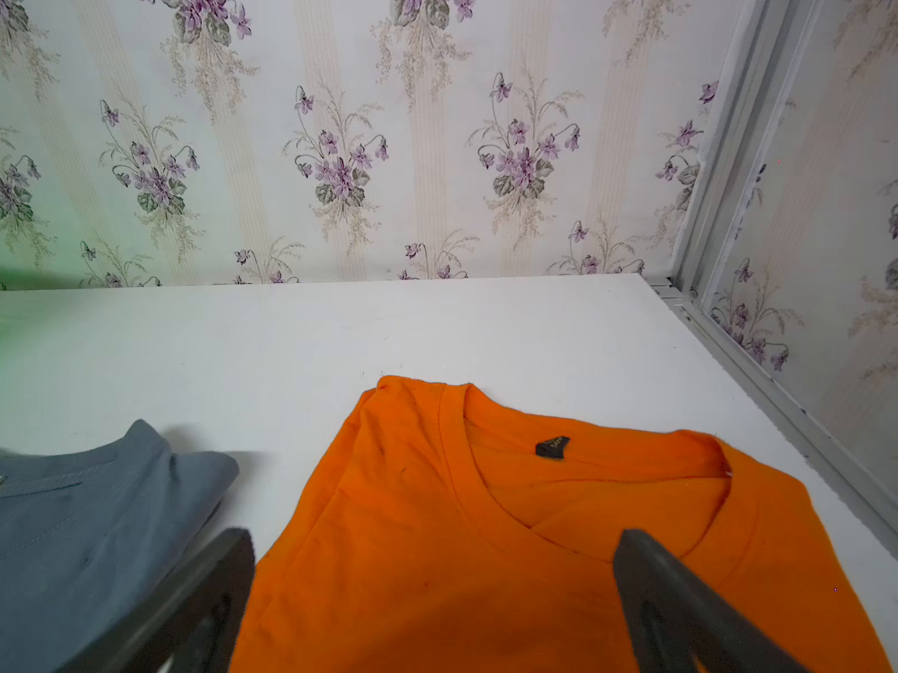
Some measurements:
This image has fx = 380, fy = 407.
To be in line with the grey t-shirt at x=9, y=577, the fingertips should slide 22.5 centimeters to the left.
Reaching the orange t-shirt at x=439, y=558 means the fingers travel 0.6 centimeters to the right, 9.5 centimeters down and 6.3 centimeters forward.
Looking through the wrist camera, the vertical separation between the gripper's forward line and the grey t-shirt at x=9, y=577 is 11.4 centimeters down.
